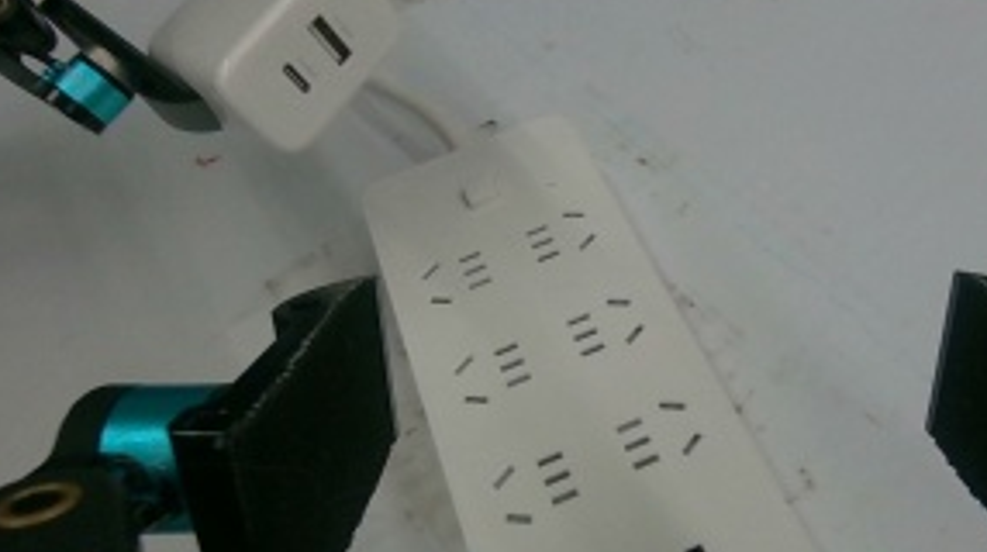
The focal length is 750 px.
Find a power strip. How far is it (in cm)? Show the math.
Pixel: (598, 450)
Opposite edges: (451, 487), (717, 372)
Size in the image = sqrt((717 - 451)**2 + (487 - 372)**2) = 290 px
Actual size ~ 8.6 cm
Depth = focal length * actual size / size in the image = 750 * 8.6 / 290 = 22.2 cm
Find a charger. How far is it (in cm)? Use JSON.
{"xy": [277, 29], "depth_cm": 17.9}
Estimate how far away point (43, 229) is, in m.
0.34
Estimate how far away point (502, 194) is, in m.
0.28
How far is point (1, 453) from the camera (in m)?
0.28
